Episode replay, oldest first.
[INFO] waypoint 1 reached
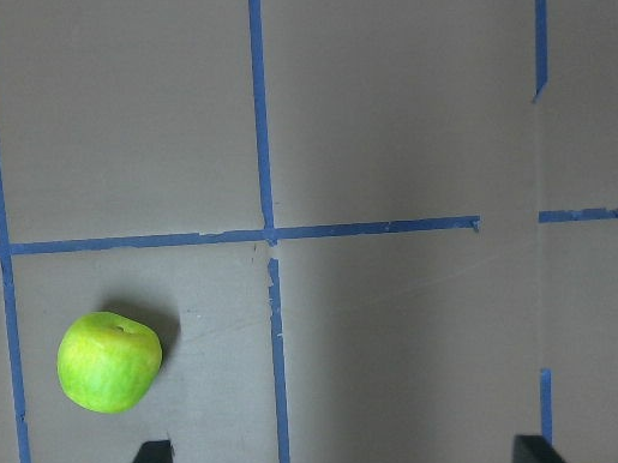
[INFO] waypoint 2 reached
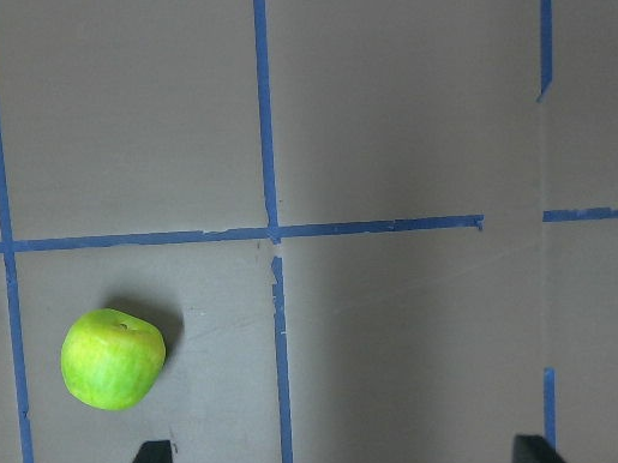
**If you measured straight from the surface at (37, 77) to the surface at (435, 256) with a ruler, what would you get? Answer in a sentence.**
I'd say 38.2 cm.

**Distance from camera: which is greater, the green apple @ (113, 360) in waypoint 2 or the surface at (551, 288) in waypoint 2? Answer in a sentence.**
The surface at (551, 288) in waypoint 2 is further.

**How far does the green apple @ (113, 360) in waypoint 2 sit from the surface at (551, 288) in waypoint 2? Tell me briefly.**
Looks like 37.7 cm.

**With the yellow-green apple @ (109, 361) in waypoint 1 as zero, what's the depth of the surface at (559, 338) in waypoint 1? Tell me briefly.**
Estimated 7.3 cm.

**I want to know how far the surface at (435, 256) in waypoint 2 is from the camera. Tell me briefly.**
Looks like 49.5 cm.

